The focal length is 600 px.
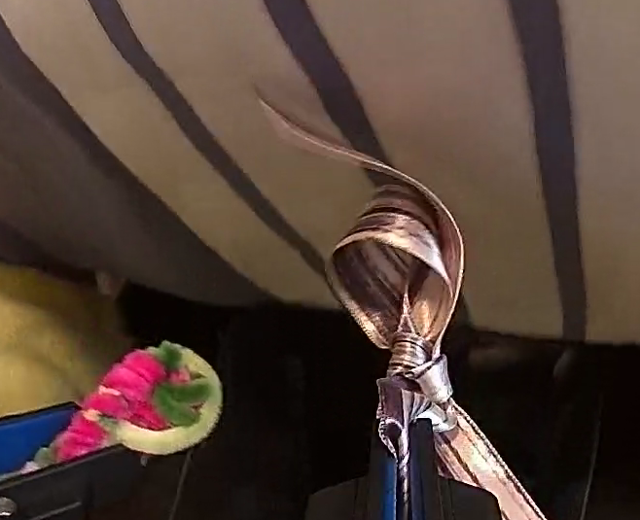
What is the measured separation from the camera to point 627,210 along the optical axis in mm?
143

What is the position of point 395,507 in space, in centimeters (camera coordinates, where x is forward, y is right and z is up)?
(9.0, 1.2, -4.0)

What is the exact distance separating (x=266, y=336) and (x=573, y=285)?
173 mm

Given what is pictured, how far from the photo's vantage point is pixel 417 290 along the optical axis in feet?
0.452

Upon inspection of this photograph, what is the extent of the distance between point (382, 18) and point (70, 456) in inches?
5.77

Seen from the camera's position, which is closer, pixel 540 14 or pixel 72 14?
pixel 540 14

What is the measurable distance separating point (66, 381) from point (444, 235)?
312mm

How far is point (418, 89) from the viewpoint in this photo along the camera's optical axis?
0.437ft

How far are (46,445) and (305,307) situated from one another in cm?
16.1

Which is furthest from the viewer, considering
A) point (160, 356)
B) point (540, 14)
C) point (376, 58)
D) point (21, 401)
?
point (21, 401)

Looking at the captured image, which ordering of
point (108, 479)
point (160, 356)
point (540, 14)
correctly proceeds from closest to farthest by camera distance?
point (540, 14), point (108, 479), point (160, 356)

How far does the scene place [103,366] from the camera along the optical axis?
395mm

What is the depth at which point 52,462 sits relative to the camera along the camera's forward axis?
0.166m

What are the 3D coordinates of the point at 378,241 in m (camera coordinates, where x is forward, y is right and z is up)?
(0.137, 0.013, 0.004)

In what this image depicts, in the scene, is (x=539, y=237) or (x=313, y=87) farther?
(x=539, y=237)

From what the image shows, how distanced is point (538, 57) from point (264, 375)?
246mm

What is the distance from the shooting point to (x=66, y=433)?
167 mm

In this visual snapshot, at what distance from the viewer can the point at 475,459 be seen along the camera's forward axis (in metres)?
0.108

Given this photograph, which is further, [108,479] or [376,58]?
[108,479]

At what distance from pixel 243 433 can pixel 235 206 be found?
14.8 cm

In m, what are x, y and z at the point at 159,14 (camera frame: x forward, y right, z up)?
(0.137, -0.041, 0.061)

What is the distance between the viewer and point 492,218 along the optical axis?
175 millimetres

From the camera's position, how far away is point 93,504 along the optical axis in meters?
0.145
